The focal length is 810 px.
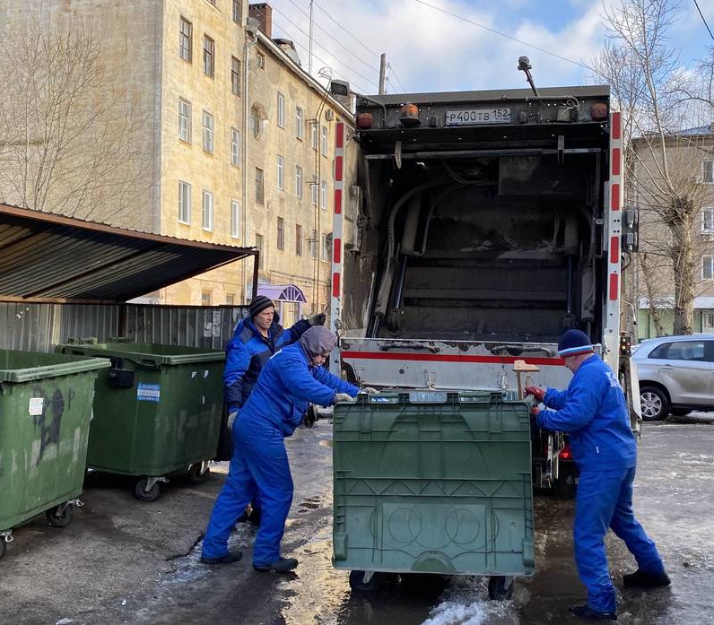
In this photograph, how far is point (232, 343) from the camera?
554cm

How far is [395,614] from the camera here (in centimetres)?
397

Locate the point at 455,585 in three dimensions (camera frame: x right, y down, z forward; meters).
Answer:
(0.53, 1.48, 4.40)

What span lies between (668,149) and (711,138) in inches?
42.9

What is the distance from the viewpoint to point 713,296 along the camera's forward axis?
40.0m

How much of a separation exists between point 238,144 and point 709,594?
22.0 m

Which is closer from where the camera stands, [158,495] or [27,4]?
[158,495]

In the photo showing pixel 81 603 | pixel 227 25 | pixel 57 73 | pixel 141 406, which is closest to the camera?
pixel 81 603

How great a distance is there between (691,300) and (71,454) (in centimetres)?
1707

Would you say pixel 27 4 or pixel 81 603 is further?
pixel 27 4

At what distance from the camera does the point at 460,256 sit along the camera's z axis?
7531mm

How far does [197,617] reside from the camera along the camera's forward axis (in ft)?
12.9

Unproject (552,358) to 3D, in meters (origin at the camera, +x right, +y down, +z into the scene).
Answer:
(1.39, 0.32, 5.72)

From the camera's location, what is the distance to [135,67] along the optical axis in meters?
20.1

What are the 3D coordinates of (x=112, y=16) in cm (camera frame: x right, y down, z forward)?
(-610, -739, 2020)

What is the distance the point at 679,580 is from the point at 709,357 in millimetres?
7706

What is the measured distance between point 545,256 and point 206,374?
3.19 m

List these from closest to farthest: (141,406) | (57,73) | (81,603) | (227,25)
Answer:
(81,603)
(141,406)
(57,73)
(227,25)

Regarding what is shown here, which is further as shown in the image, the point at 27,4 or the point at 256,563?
the point at 27,4

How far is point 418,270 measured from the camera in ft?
24.7

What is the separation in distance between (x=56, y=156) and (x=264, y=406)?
45.2 ft

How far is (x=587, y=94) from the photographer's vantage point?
6.12 metres

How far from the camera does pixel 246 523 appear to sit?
5657mm
